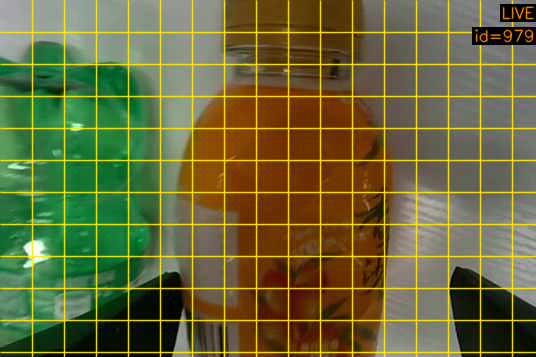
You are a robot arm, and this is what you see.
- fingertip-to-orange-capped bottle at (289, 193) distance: 38 millimeters
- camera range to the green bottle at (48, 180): 146 millimeters
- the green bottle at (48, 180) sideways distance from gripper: Left by 83 millimeters
